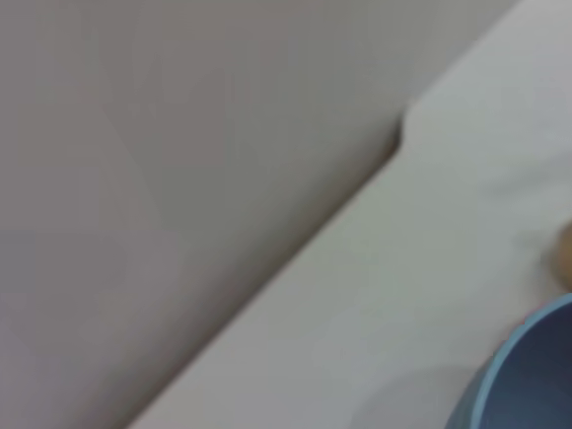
Prompt: Are the camera and the stepped notch at (398, 140) less than 0.7 metres apart?
Response: Yes

Prompt: Which of the point at (232, 308) and the point at (187, 260) is at the greater distance from the camera? Use a full sentence.
Response: Between the point at (187, 260) and the point at (232, 308), the one that lies farther from the camera is the point at (232, 308).

Prompt: The stepped notch at (398, 140) to the point at (232, 308), how far? Use a full sentence.
Response: The segment joining the stepped notch at (398, 140) and the point at (232, 308) has a length of 0.204 metres.

